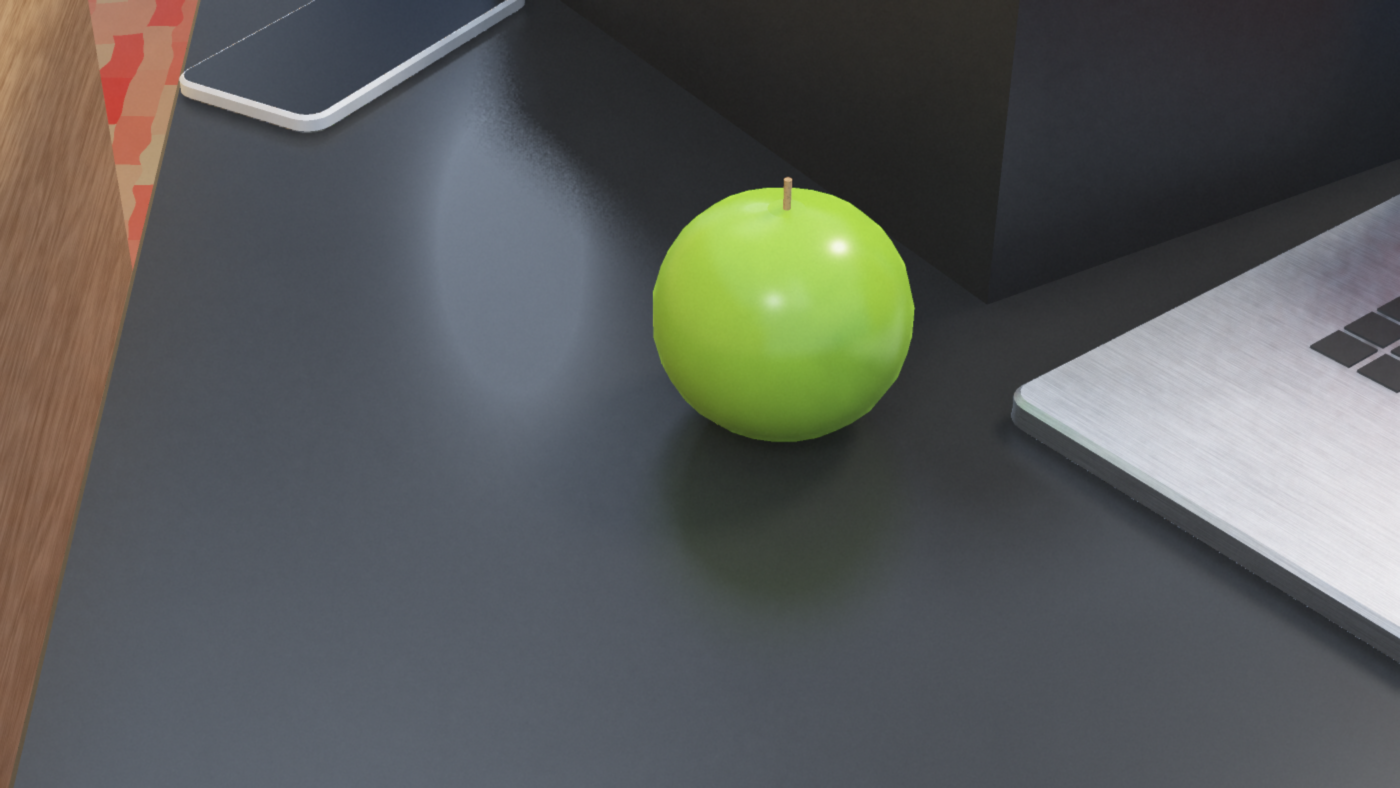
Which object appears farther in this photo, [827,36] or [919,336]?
[827,36]

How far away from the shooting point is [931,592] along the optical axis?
0.613 metres

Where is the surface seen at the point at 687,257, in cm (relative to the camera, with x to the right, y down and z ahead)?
(-0.4, -4.2, 64.4)

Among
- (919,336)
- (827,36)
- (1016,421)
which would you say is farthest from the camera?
(827,36)

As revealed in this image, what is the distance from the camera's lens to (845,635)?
596mm

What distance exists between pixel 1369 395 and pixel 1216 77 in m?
0.141

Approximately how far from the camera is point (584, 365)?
710 millimetres

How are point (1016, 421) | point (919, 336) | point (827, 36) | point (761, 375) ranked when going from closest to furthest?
1. point (761, 375)
2. point (1016, 421)
3. point (919, 336)
4. point (827, 36)

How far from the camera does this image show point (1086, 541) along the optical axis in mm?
634

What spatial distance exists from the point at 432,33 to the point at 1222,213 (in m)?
0.350

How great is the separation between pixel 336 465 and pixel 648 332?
12.7 cm

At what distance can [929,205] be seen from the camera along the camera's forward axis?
2.488 ft

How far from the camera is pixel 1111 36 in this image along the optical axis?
713 millimetres

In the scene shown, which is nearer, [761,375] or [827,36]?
[761,375]

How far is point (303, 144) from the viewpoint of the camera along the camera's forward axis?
2.761 ft

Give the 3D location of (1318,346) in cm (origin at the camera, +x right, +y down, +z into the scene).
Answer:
(20.9, -1.6, 70.2)

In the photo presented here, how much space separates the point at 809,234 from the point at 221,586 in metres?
0.205

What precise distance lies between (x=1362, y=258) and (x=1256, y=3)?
10.0cm

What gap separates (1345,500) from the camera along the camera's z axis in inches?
24.91

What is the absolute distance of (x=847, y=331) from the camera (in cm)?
63.0

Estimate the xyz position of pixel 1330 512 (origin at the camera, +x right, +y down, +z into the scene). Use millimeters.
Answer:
(191, 36, 628)

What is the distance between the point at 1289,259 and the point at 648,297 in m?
0.233
